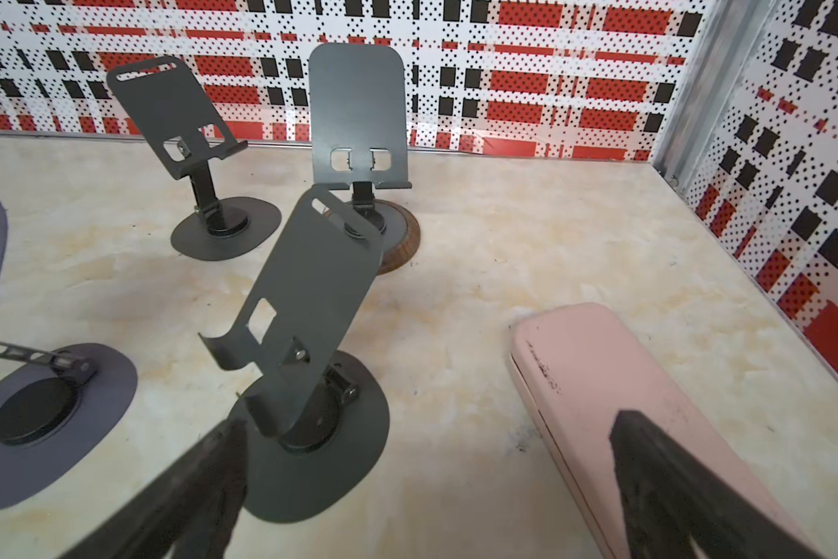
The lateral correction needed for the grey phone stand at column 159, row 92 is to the left.
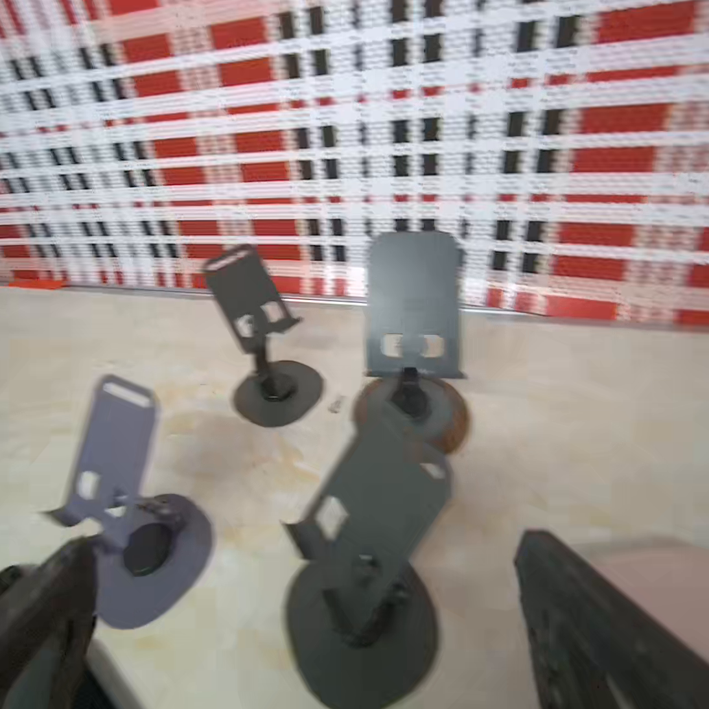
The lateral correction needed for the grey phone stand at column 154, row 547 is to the left.
